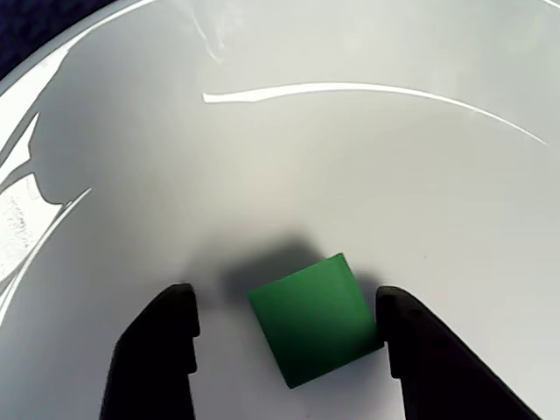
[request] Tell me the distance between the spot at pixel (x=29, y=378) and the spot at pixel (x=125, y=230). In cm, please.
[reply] My estimate is 5.5 centimeters.
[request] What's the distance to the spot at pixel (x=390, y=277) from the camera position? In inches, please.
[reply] About 5.0 inches from the camera.
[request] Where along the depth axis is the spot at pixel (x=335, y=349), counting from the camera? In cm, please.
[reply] 10.7 centimeters, roughly.
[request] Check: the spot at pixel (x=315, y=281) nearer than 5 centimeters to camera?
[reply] no
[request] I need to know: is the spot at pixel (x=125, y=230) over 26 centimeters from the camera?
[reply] no
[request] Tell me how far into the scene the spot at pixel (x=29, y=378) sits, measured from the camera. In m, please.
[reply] It's roughly 0.104 meters from the lens.
